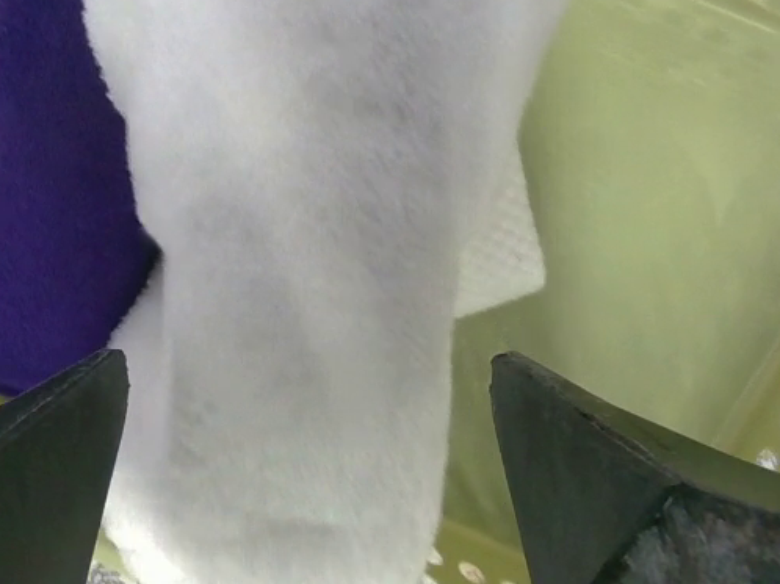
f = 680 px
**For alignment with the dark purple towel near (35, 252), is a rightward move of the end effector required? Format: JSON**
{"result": false}

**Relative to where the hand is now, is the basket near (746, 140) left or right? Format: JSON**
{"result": "right"}

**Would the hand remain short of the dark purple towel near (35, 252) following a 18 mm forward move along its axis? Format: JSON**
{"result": true}

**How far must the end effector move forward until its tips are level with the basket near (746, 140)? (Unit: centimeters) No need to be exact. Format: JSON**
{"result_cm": 9}

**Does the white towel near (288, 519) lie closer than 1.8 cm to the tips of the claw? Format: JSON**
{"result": false}

